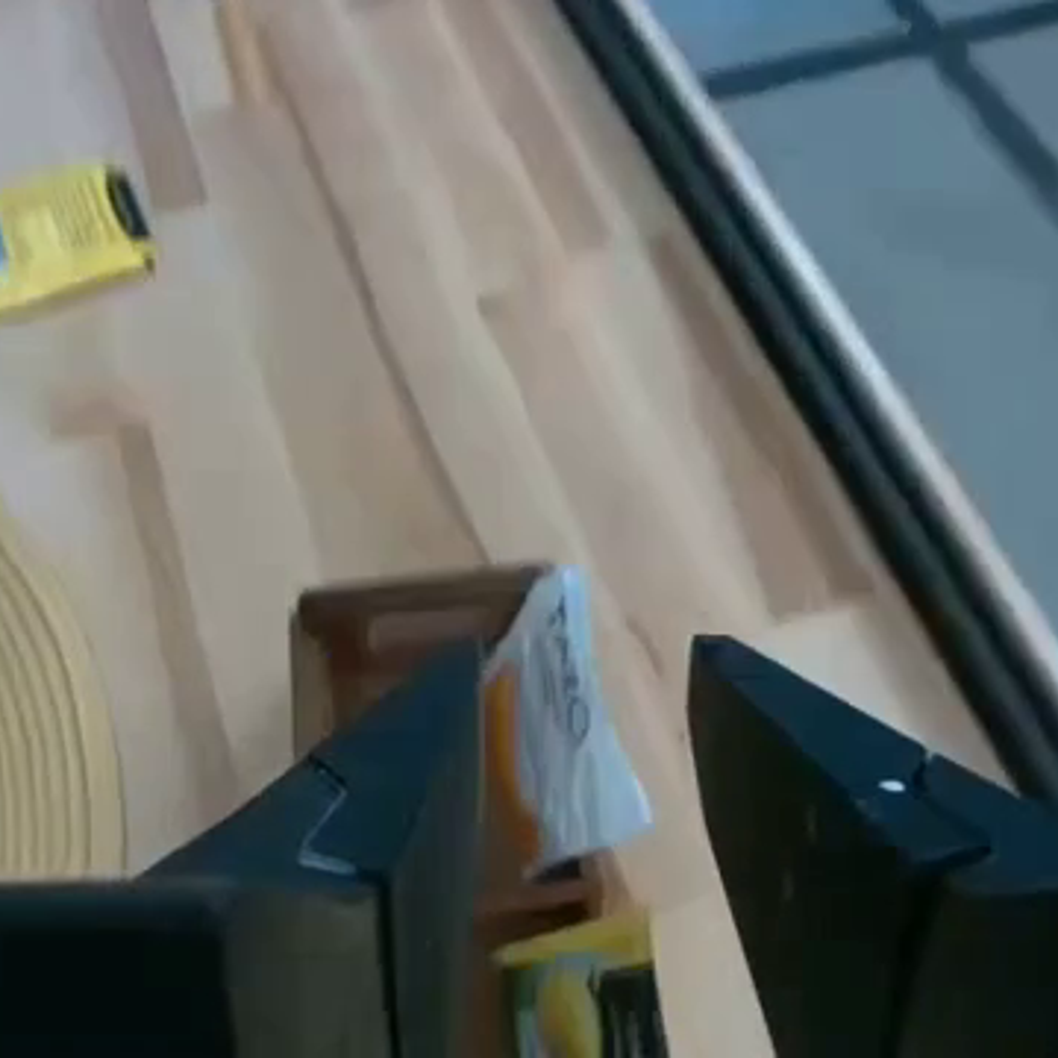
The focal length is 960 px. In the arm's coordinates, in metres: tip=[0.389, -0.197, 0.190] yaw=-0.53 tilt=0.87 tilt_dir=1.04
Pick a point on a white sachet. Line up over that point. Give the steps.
White sachet: pixel (556, 730)
Where the gripper would land: (554, 892)
Offset right in the picture ≈ 0.000 m
Offset up in the picture ≈ 0.034 m
Picture right, in the arm's axes = (cos(yaw), sin(yaw)) = (cos(-0.53), sin(-0.53)) = (0.863, -0.506)
Picture up, in the arm's axes = (-sin(yaw), cos(yaw)) = (0.506, 0.863)
Move = offset right · picture right + offset up · picture up = 0.000 · (0.863, -0.506) + 0.034 · (0.506, 0.863) = (0.017, 0.029) m
New position = tip + move = (0.389, -0.197) + (0.017, 0.029) = (0.406, -0.168) m
Length of the move = √(0.017² + 0.029²) = 0.034 m
Lined up before the move (within 0.02 m)? 0.034 ≥ 0.02, so no
